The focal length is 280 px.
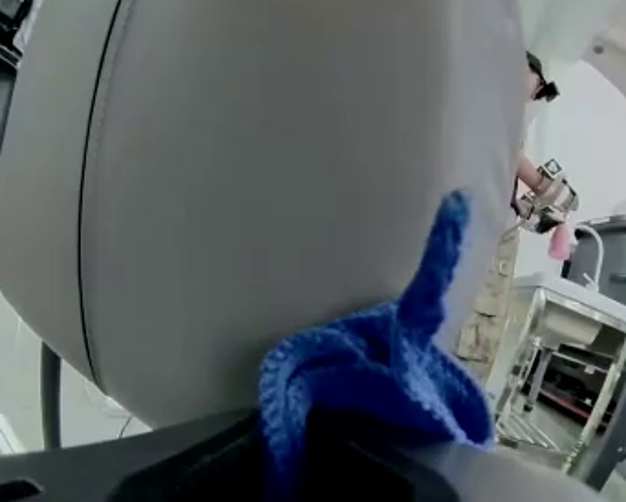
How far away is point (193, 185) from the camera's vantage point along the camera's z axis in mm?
121

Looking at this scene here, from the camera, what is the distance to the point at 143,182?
12.8 centimetres

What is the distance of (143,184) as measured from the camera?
12.8cm

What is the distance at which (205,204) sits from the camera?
12.1cm

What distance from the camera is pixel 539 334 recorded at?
0.856 meters
